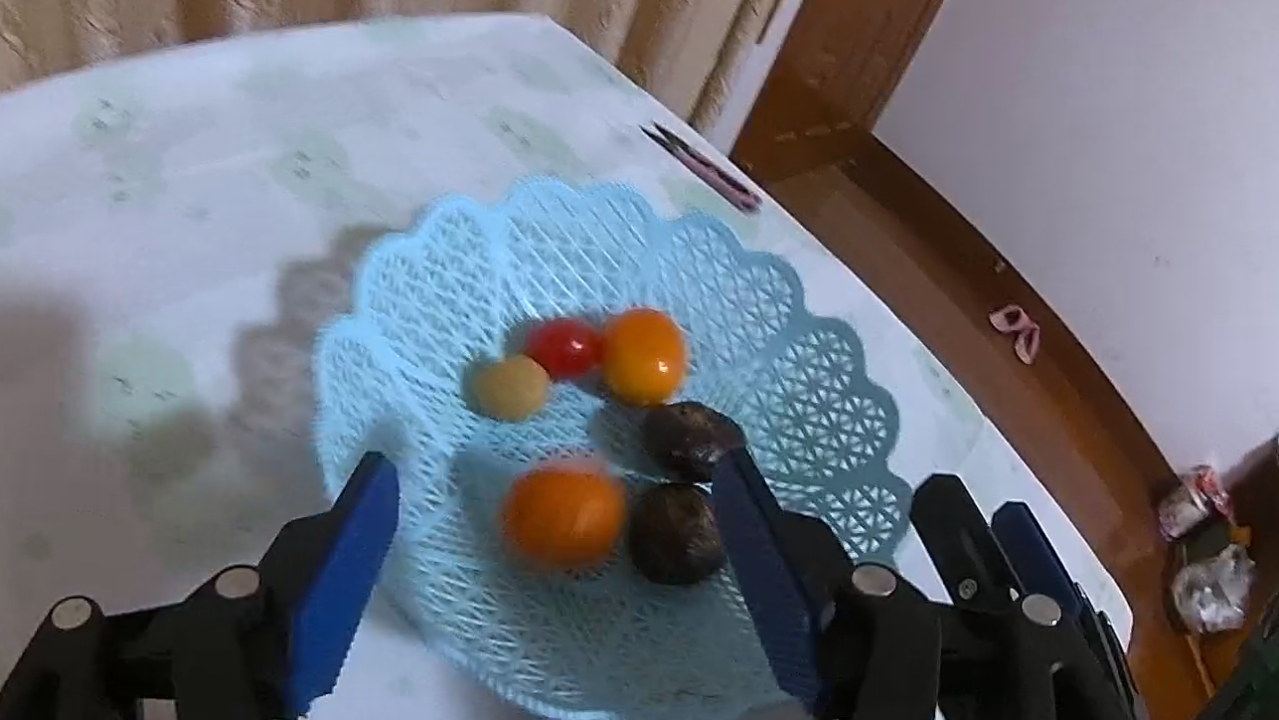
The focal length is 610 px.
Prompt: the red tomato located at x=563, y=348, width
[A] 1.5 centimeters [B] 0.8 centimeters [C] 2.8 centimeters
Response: C

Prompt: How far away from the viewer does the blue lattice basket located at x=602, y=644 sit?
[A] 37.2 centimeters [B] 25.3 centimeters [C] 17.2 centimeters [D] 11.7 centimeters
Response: C

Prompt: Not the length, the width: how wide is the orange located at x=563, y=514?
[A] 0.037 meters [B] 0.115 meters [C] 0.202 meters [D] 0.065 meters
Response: A

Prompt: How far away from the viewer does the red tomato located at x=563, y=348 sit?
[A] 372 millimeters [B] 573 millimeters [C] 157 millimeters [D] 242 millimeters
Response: D

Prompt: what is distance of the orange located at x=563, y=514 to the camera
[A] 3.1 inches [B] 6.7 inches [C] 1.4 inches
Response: B

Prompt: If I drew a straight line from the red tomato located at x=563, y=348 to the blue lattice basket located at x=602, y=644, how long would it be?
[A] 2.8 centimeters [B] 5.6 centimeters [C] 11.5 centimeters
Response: C

